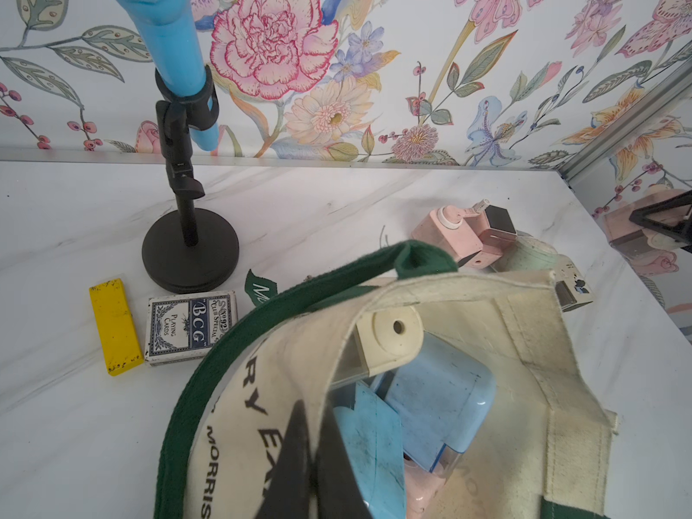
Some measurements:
At what distance from the camera does pixel <33, 369> appear?
242 millimeters.
Depth reading at pixel <62, 189>?
326 millimeters.
What is the distance between the camera and pixel <145, 468>?
242 millimeters.
For this image, determine the depth of pixel <312, 113>.
433 millimeters.
Say how far pixel <312, 113> is from pixel <62, 189>.
345 millimeters.
Estimate depth: pixel <555, 460>.
223 millimeters.
What's the distance between pixel <145, 468> and pixel <357, 136>?
488 millimeters.
